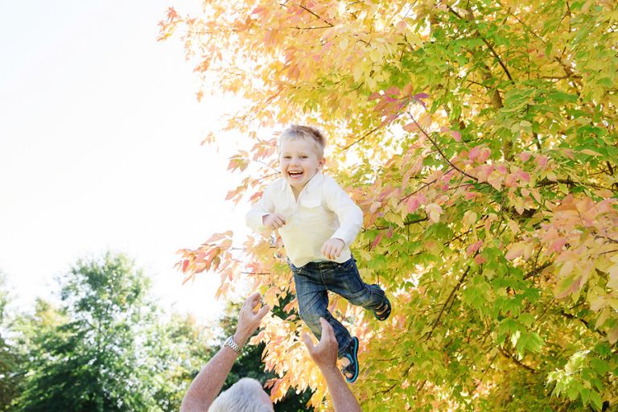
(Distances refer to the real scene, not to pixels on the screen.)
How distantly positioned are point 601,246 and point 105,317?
24.9 m

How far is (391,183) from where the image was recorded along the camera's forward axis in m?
3.89

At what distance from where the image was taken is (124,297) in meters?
25.1

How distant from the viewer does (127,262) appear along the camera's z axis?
85.4 feet

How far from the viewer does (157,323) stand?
25.6 metres

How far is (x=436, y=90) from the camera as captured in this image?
15.3 feet

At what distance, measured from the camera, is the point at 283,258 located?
14.4 feet

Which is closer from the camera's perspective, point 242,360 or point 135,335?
point 242,360

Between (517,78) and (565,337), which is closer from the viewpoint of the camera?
(517,78)

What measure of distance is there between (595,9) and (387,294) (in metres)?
2.44

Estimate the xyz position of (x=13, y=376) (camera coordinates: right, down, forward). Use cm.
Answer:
(-1330, 766, 2531)

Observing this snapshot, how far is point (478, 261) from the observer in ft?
12.3

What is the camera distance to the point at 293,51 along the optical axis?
14.2 ft

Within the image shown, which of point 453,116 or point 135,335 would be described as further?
point 135,335

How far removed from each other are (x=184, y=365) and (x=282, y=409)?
11.2 metres

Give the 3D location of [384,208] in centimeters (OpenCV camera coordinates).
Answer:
(47, 2, 354)

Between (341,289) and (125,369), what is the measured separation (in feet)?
74.4

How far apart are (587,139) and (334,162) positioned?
7.95ft

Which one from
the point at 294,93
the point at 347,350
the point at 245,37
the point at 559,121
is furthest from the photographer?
the point at 245,37

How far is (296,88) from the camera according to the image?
4.92m

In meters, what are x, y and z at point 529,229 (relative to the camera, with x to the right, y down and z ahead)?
(1.50, 0.16, 3.85)

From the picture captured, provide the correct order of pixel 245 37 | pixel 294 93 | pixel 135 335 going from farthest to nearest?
pixel 135 335 > pixel 245 37 > pixel 294 93

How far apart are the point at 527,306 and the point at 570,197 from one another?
8.72 ft
